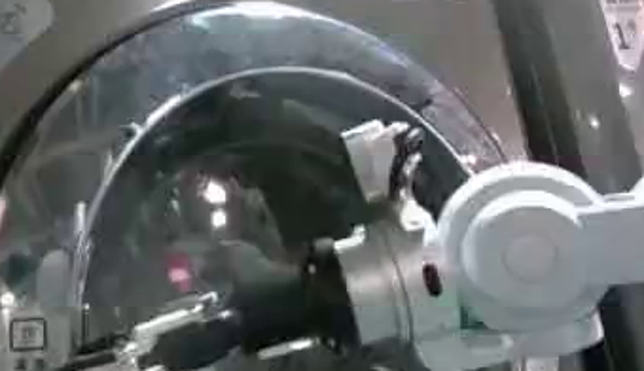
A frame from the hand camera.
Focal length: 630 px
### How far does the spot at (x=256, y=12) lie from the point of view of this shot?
0.573 metres.

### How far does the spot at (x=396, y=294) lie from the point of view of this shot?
0.365 metres.

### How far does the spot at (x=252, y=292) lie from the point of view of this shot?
0.372 metres.

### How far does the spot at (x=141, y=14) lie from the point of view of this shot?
0.528 metres.

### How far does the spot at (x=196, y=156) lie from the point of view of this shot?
0.537 metres.

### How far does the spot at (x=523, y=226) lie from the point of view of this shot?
0.354 metres.

